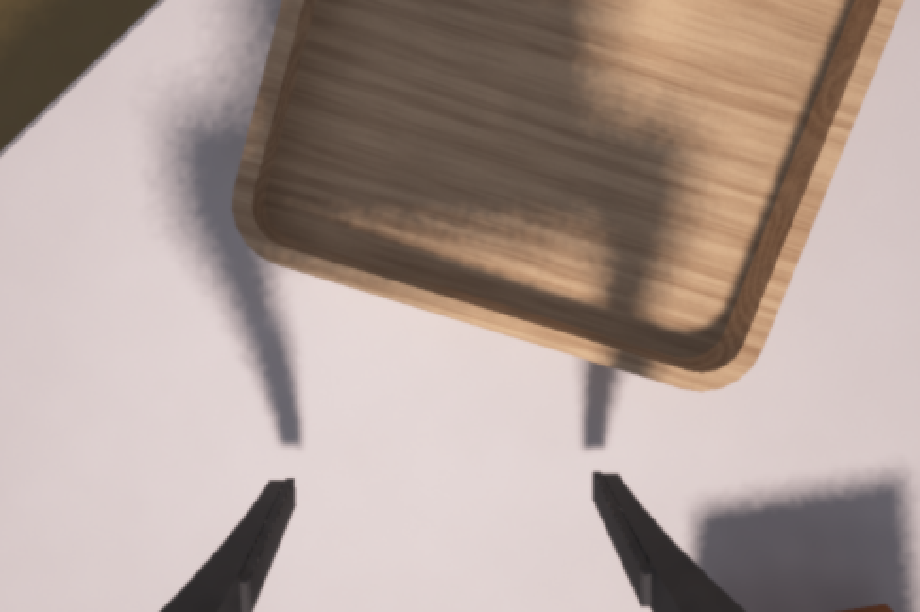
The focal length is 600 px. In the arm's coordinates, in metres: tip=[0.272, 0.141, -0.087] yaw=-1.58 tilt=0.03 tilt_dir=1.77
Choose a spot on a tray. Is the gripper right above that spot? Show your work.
Tray: pixel (563, 76)
Where the gripper would land: (444, 464)
Offset right in the image ≈ 0.031 m
Offset up in the image ≈ 0.102 m
Image right, in the arm's axes = (cos(yaw), sin(yaw)) = (cos(-1.58), sin(-1.58)) = (-0.009, -1.000)
Image up, in the arm's axes = (-sin(yaw), cos(yaw)) = (1.000, -0.009)
Move = offset right × image right + offset up × image up = 0.031 × (-0.009, -1.000) + 0.102 × (1.000, -0.009) = (0.102, -0.032) m
New position = tip + move = (0.272, 0.141) + (0.102, -0.032) = (0.374, 0.109) m
Distance to move = √(0.102² + (-0.032)²) = 0.107 m
Lined up (within 0.02 m)? 0.107 ≥ 0.02, so no
